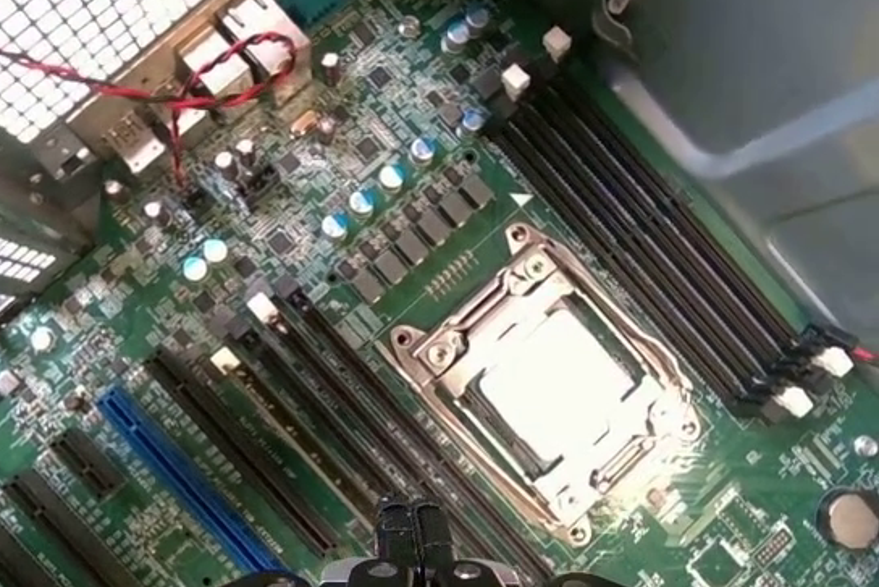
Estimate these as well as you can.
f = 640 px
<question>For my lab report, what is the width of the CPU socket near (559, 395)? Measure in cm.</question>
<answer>about 8.9 centimetres</answer>
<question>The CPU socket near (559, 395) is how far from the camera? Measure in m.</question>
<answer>about 0.221 metres</answer>
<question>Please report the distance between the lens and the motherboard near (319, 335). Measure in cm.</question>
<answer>about 22.2 centimetres</answer>
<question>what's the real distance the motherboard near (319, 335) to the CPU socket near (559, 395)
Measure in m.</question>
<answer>about 0.086 metres</answer>
